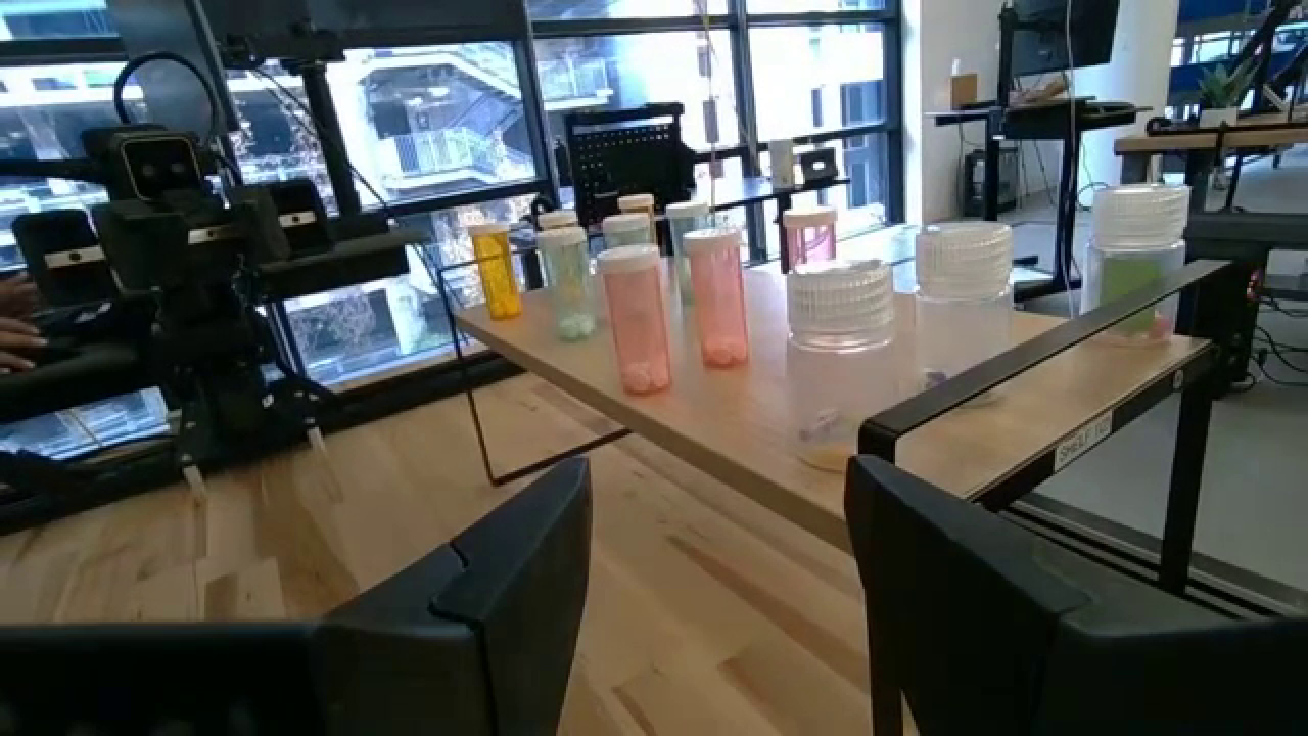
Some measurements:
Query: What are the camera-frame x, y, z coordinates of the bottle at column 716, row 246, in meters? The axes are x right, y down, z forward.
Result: [0.021, -0.053, 0.289]
